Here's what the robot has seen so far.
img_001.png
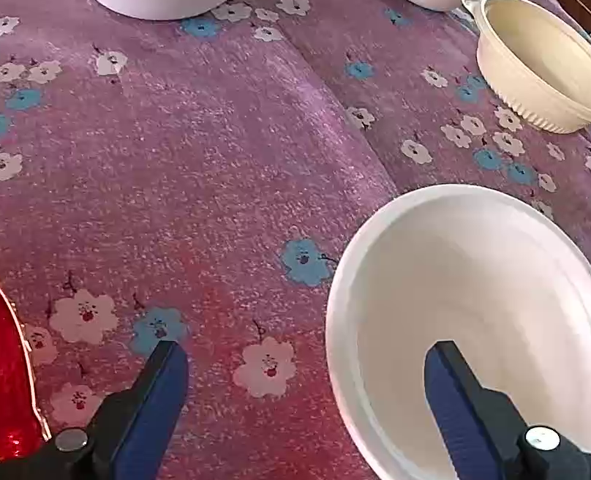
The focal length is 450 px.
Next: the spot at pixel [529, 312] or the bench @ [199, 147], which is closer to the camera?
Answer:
the spot at pixel [529, 312]
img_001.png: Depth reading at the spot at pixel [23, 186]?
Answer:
179 mm
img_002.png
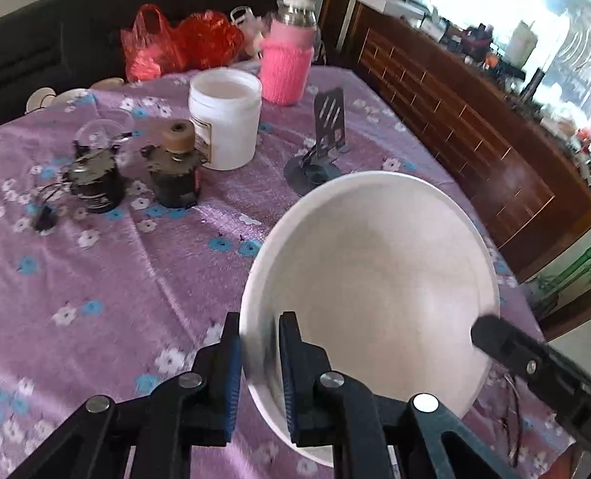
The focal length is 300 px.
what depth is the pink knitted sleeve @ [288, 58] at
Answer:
399 mm
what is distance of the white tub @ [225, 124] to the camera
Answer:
311 mm
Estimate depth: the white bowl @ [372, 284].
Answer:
158 mm
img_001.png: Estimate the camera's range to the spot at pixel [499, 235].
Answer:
181 mm
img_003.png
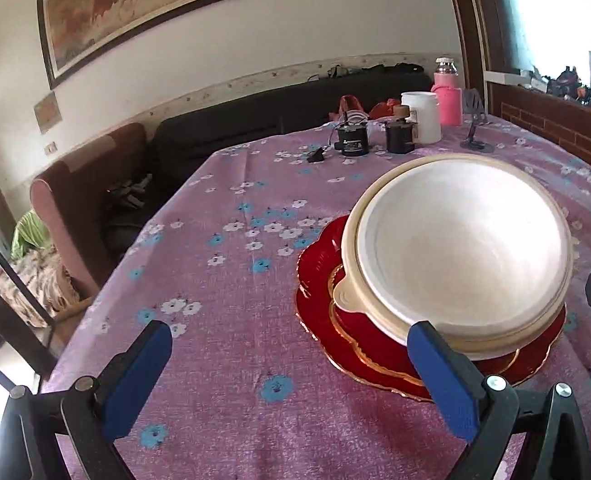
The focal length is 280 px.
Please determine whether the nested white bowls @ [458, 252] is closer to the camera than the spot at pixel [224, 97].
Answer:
yes
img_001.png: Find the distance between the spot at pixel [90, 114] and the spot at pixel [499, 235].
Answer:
206 mm
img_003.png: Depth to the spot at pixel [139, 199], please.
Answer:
1262 mm
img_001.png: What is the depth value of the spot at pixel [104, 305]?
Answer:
165 mm
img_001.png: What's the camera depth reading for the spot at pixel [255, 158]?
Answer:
220 mm
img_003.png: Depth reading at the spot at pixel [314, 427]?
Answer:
142 mm
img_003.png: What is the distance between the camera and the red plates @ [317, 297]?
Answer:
176 mm
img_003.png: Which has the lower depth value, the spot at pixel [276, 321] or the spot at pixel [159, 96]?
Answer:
the spot at pixel [276, 321]
